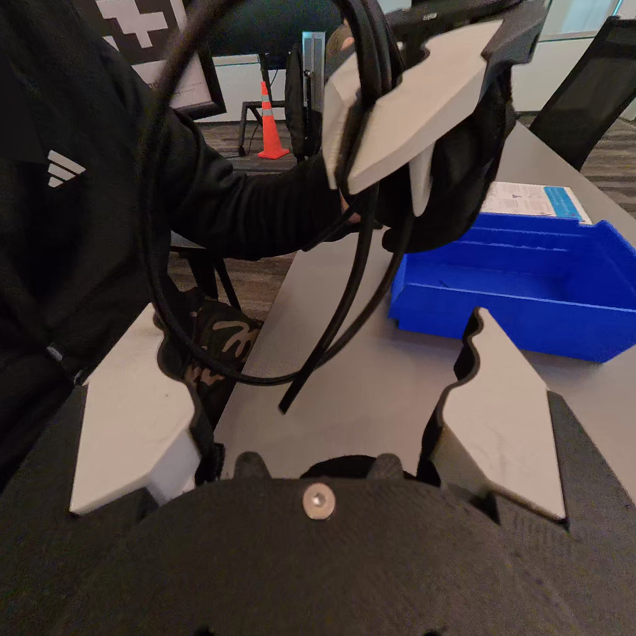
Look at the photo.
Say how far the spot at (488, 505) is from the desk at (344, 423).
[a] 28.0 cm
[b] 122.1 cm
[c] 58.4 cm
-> a
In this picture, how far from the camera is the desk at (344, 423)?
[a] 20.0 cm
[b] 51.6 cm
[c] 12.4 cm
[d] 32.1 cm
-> d
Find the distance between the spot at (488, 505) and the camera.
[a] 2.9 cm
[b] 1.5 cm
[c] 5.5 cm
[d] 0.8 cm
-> c
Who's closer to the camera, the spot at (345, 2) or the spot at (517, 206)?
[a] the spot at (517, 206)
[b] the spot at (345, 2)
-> b
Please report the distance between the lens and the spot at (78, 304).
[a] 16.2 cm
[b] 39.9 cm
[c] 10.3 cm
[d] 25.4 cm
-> d
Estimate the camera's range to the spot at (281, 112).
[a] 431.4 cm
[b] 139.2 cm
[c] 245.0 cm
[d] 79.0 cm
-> a
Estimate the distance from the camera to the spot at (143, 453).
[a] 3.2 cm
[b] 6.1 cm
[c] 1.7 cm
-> b
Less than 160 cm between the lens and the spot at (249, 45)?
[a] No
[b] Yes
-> a
